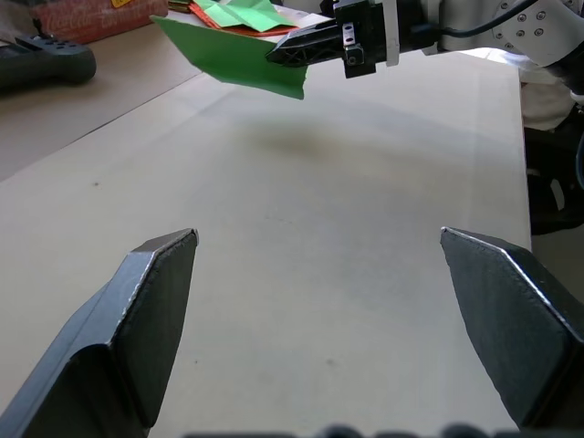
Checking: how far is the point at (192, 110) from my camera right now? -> About 38.3 cm
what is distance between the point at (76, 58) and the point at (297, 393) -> About 37.8 cm
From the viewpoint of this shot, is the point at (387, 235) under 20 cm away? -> No
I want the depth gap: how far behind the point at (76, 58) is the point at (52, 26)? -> About 6.1 cm
